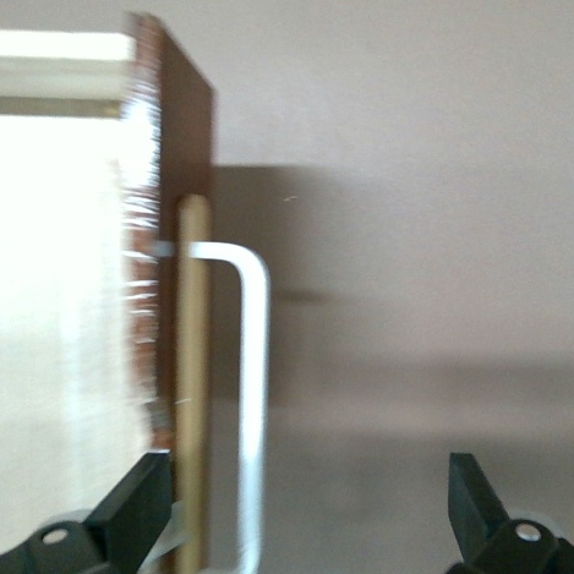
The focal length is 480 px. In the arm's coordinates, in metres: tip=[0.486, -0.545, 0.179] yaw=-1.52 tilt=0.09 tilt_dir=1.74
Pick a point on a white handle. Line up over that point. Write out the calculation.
White handle: at (253, 273)
Going straight down, the gripper lands at: (349, 343)
Error right in the picture ~ -0.032 m
Error up in the picture ~ 0.064 m
Picture right, in the arm's axes = (cos(yaw), sin(yaw)) = (cos(-1.52), sin(-1.52)) = (0.051, -0.999)
Picture up, in the arm's axes = (-sin(yaw), cos(yaw)) = (0.999, 0.051)
Move = error right * picture right + error up * picture up = -0.032 * (0.051, -0.999) + 0.064 * (0.999, 0.051) = (0.062, 0.035) m
Target = tip + move = (0.486, -0.545) + (0.062, 0.035) = (0.548, -0.510) m
Length of the move = sqrt(0.062**2 + 0.035**2) = 0.071 m
Already lined up (within 0.02 m)? 0.071 >= 0.02, so no
